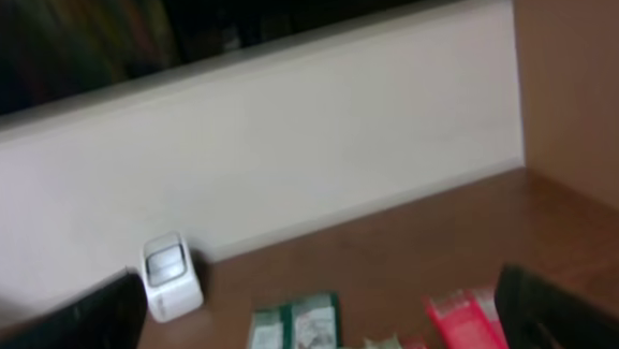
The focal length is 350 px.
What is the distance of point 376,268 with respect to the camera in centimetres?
61.1

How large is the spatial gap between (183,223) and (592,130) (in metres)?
0.785

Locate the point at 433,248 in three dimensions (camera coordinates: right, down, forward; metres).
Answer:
(0.224, 0.133, 0.622)

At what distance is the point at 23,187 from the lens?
2.155 ft

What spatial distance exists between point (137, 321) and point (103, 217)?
713mm

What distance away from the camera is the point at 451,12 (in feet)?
2.149

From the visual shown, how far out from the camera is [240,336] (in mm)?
548

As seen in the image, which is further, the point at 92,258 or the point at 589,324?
the point at 92,258

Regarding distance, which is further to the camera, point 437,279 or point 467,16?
point 467,16

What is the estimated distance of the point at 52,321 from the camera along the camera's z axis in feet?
0.229

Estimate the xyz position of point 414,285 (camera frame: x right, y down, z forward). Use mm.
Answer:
(168, 176, 553)

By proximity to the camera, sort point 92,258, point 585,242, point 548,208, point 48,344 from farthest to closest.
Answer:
point 92,258, point 548,208, point 585,242, point 48,344

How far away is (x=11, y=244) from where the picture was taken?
692mm

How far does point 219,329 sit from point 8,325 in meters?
0.527

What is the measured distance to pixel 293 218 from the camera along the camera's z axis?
76.0cm

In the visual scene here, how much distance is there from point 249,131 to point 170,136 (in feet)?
0.490

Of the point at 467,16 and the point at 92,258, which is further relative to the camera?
the point at 92,258

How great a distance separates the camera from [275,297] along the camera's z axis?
2.005 ft

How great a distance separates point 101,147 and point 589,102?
870mm

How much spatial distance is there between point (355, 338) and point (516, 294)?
1.484 feet

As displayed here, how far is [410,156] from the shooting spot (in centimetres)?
74.8

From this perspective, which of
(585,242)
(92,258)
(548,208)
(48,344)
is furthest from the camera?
(92,258)

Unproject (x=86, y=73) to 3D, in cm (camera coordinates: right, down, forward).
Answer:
(-38.9, -17.6, 60.5)
